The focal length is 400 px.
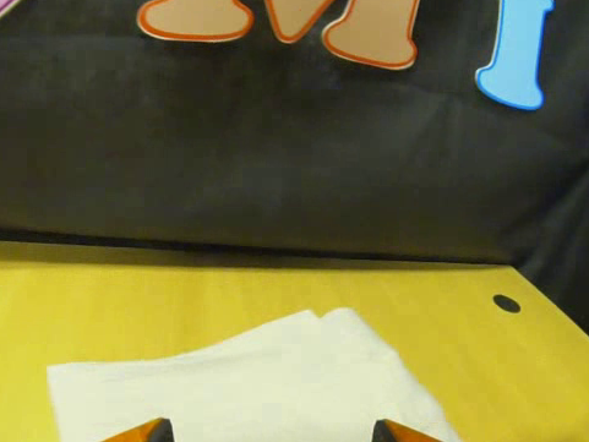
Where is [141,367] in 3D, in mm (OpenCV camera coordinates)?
(-138, 147, 308)

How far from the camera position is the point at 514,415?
34.0 centimetres

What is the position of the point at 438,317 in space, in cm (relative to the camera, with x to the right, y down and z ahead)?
(20.4, 15.0, 50.8)

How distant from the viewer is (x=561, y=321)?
0.563 m

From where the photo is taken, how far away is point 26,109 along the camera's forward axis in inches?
12.81

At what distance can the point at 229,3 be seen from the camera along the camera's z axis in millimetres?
350

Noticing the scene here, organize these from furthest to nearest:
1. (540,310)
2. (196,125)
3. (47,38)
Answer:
1. (540,310)
2. (196,125)
3. (47,38)

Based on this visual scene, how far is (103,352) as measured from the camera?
1.076ft

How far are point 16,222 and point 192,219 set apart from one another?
231 mm

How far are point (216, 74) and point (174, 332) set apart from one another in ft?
1.041

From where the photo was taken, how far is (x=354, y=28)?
41.9cm

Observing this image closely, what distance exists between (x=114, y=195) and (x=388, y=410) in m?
0.387

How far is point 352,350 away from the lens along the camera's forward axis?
362mm

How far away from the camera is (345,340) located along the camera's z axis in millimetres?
375

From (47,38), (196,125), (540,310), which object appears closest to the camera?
(47,38)

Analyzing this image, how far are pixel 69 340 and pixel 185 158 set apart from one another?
25.8cm

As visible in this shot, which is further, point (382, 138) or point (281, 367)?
point (382, 138)

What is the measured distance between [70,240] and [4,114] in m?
0.229

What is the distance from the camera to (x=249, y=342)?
0.371 metres

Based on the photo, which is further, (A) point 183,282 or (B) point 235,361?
(A) point 183,282

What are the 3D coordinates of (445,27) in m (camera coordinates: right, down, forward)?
(0.209, -0.312, 0.458)

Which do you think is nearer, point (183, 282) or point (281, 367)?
point (281, 367)

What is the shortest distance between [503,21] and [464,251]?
0.456m
